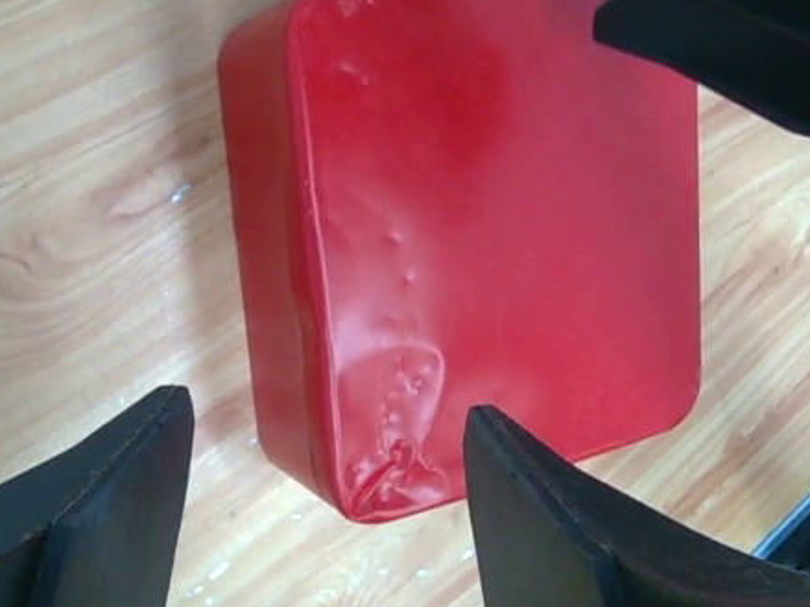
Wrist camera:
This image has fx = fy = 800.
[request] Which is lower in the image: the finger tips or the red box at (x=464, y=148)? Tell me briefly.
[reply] The finger tips are lower in the image.
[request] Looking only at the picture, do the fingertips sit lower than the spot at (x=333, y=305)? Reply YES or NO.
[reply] YES.
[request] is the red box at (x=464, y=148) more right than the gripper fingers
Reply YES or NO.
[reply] YES
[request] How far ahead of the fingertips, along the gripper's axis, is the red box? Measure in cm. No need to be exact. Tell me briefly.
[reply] Close to 14 centimeters.
